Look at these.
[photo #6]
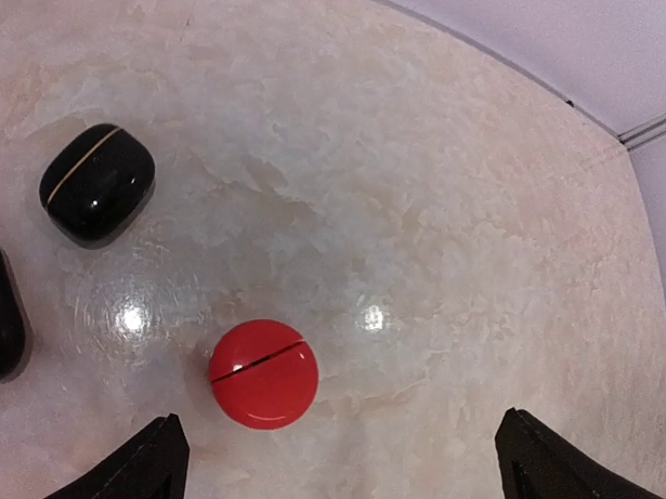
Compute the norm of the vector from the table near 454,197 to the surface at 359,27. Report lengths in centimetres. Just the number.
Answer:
15.8
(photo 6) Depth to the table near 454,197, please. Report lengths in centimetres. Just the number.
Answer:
26.7
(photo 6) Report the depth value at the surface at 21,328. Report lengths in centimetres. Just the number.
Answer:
11.9
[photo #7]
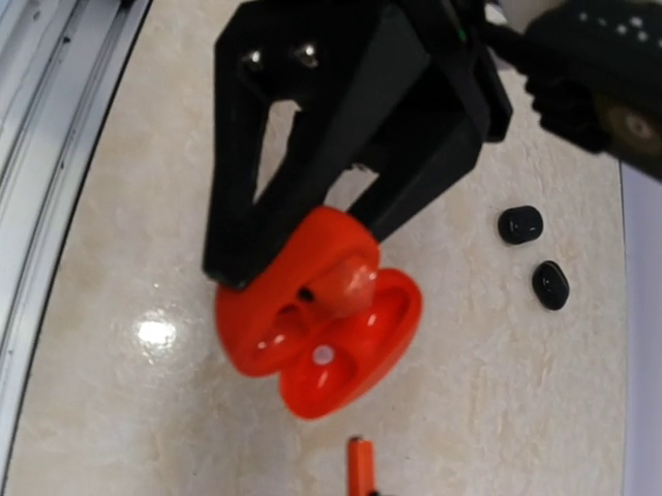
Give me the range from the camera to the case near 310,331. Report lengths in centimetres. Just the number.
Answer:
13.5
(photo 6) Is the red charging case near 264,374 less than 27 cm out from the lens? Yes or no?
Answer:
Yes.
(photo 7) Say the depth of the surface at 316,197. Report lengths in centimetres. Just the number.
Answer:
13.1
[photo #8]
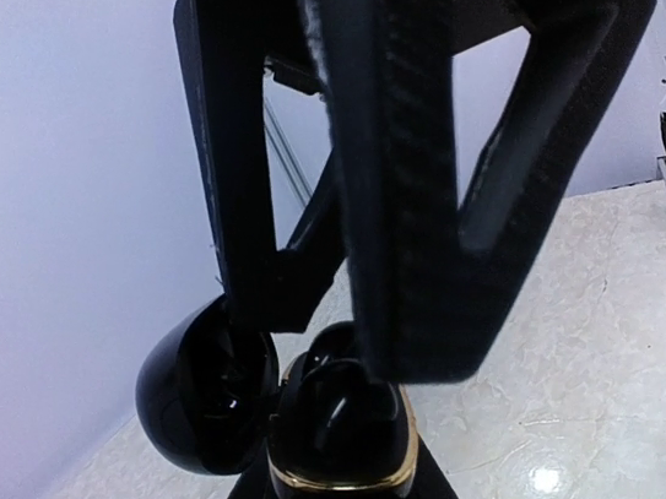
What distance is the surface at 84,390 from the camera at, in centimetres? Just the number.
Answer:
58.2
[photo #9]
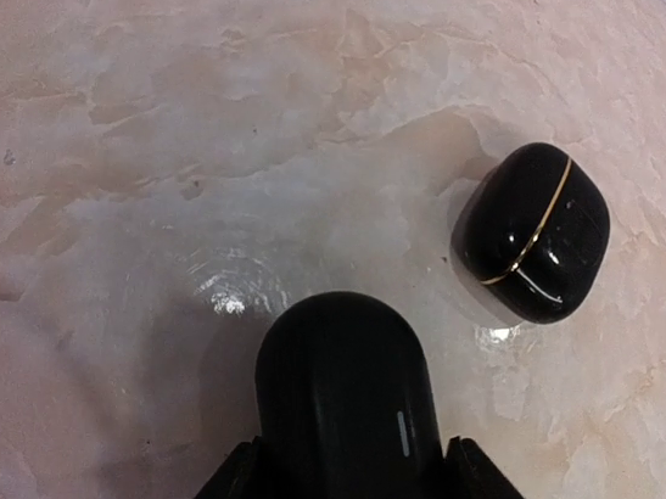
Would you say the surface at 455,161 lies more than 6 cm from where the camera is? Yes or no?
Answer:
Yes.
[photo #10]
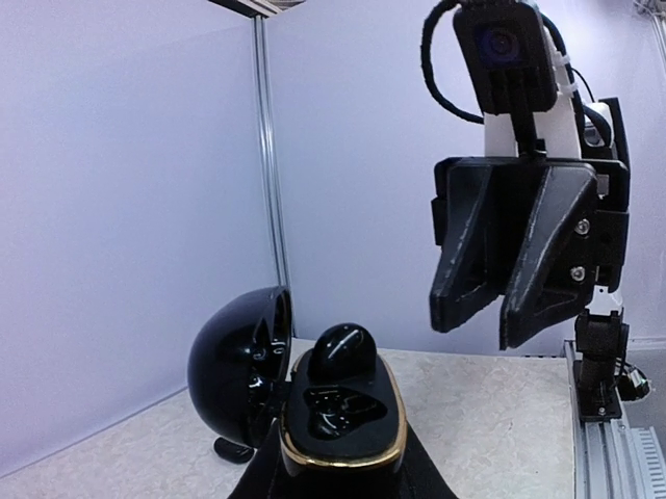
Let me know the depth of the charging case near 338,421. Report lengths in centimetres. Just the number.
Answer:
6.6
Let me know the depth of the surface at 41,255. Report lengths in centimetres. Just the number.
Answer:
48.0
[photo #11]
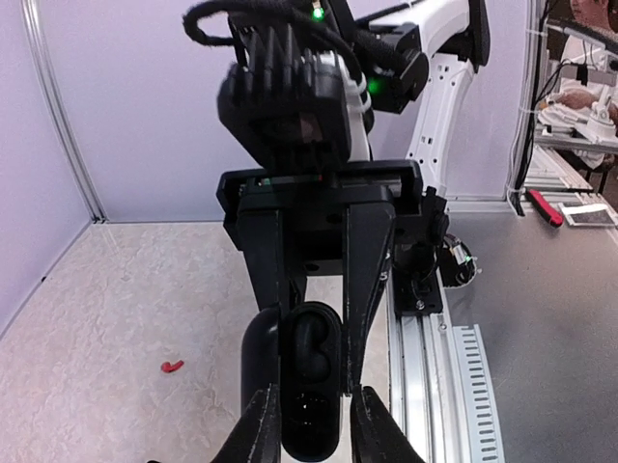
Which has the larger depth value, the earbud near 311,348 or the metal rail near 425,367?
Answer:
metal rail
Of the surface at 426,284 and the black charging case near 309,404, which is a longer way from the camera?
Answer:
surface at 426,284
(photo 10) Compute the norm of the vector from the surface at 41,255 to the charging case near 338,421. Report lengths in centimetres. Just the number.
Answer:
64.2
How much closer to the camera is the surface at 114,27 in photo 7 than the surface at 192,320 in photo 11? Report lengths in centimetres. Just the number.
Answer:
13.8
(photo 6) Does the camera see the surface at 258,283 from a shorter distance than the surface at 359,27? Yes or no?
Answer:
Yes.
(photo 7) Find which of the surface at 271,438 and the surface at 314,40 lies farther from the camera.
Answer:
surface at 271,438
